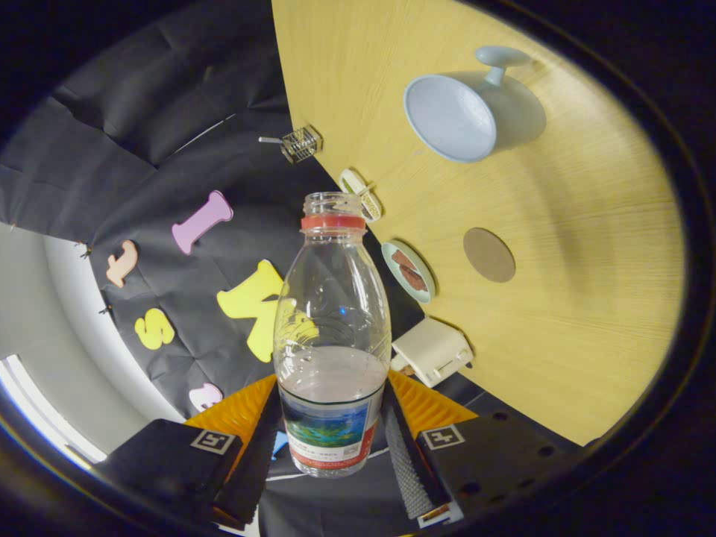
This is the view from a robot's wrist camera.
Between the bottle at pixel (332, 335) and point (227, 388), the object deeper in the scene is point (227, 388).
The distance of the coaster at pixel (489, 256) from the bottle at pixel (332, 335) is about 36.2 centimeters.
The depth of the coaster at pixel (489, 256) is 36.7 centimeters.
As for the cup at pixel (451, 118) and point (337, 109), the farther away is point (337, 109).
